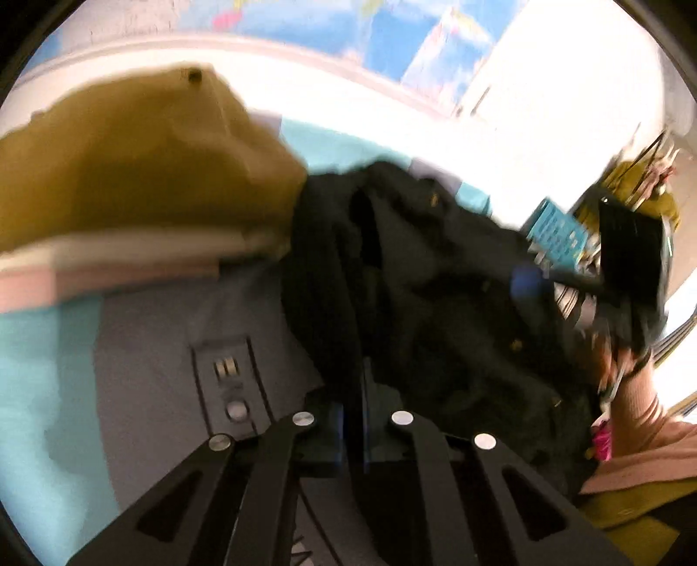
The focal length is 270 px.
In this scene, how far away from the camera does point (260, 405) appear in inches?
5.36

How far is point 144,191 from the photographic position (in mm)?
98

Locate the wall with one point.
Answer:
(392,39)

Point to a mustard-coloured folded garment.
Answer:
[130, 165]

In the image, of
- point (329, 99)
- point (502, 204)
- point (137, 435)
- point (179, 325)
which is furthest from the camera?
point (502, 204)

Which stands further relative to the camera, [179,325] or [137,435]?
[179,325]

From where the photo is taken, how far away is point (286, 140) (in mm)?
339

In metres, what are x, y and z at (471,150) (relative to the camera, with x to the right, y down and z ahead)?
(0.281, -0.336, 0.497)

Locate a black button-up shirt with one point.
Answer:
(435, 287)

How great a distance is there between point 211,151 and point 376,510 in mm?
220

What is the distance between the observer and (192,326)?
14.5cm

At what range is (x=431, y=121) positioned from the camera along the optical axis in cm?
41.0

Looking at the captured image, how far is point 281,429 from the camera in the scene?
0.07m

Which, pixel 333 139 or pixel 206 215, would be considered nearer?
pixel 206 215

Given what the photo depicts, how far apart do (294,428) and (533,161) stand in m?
0.88

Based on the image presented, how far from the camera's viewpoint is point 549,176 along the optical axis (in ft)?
2.14

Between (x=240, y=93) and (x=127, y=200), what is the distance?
0.29m

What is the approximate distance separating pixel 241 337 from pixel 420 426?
0.405 ft

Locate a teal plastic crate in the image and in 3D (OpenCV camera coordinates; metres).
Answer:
(557, 230), at (0.767, -0.247, 0.742)

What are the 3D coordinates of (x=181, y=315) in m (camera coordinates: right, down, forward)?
(-0.106, 0.011, 0.145)

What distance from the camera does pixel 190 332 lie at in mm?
141
